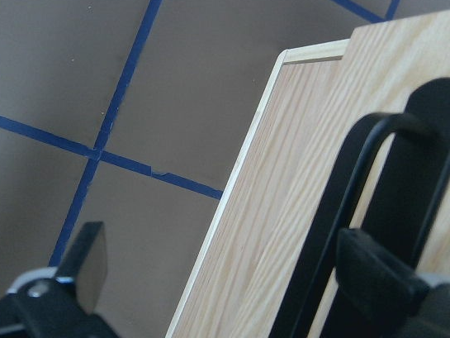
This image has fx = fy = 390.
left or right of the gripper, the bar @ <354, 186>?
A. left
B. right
B. right
